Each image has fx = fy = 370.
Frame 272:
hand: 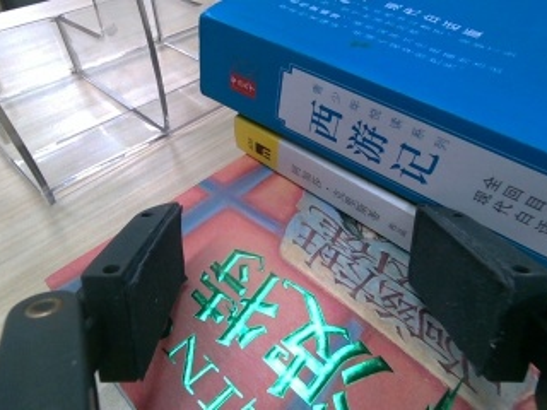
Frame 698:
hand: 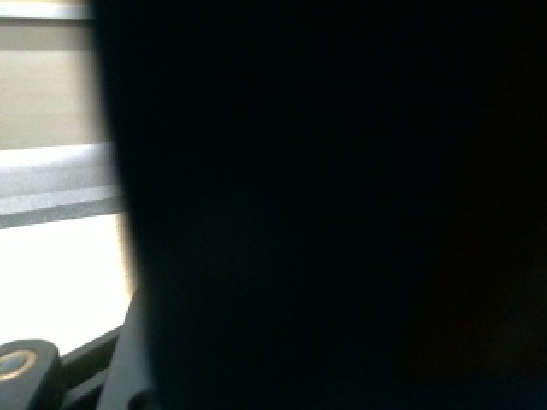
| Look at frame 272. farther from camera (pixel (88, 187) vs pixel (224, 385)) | pixel (88, 187) |
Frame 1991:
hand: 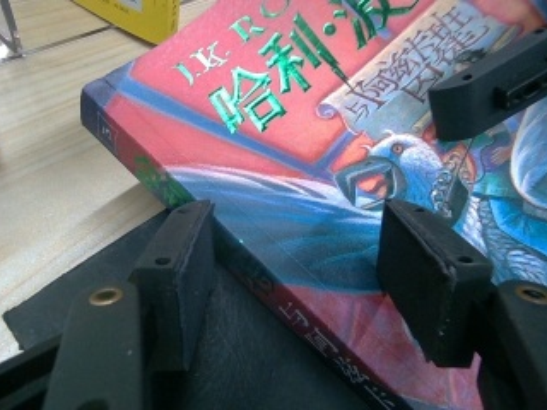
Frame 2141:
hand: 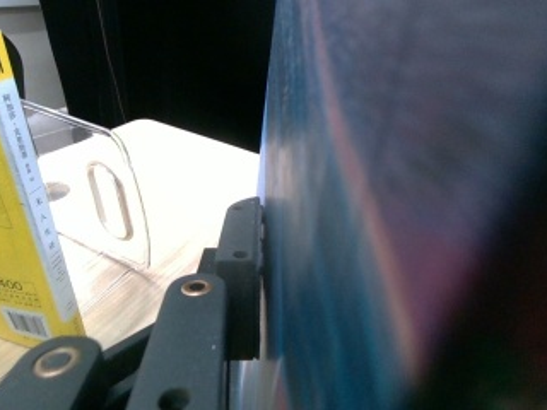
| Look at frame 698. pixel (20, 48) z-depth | 104.6 centimeters |
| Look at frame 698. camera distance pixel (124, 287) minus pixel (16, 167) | -97.3 centimeters |
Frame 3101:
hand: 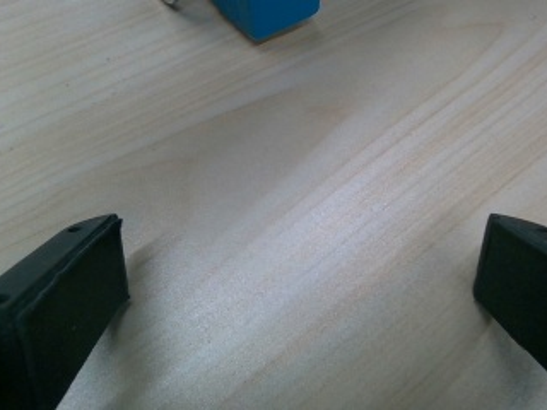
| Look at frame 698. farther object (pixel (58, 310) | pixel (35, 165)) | pixel (35, 165) |
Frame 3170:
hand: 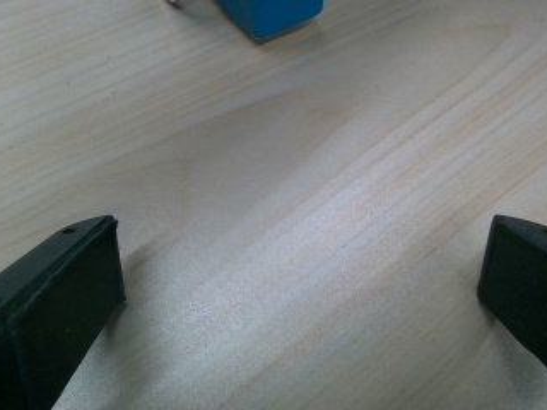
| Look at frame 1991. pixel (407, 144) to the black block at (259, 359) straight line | 8.9 centimeters |
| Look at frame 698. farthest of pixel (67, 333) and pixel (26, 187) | pixel (26, 187) |
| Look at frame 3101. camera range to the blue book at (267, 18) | 12.8 centimeters |
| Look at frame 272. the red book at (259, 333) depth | 9.4 centimeters |
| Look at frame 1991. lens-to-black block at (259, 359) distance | 10.5 centimeters |
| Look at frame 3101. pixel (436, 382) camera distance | 9.1 centimeters |
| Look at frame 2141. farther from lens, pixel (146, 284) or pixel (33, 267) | pixel (146, 284) |
